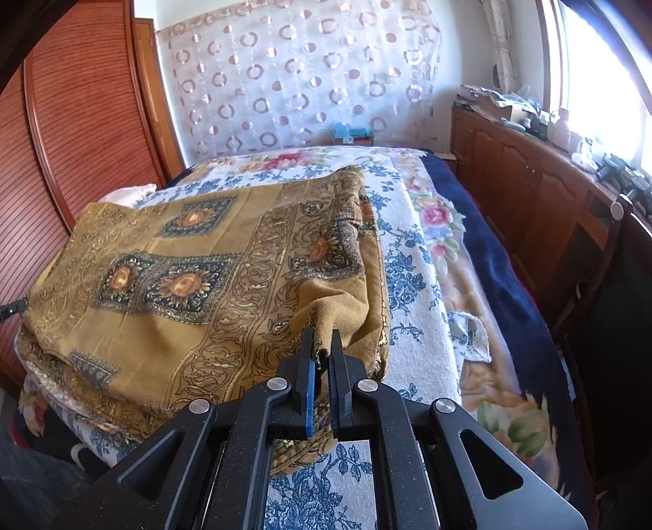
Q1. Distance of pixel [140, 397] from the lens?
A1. 12 cm or so.

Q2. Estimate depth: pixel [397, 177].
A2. The camera is 34 cm from pixel [397, 177].

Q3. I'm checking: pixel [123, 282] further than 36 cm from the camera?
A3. Nope

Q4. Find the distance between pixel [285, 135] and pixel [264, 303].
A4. Straight line: 204 cm.

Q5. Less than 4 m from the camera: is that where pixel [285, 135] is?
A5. Yep

